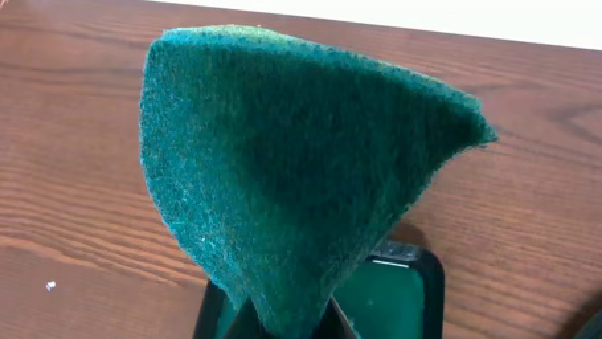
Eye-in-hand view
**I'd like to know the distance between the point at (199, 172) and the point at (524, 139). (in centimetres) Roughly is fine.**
44 cm.

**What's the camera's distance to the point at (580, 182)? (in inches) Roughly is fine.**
17 in.

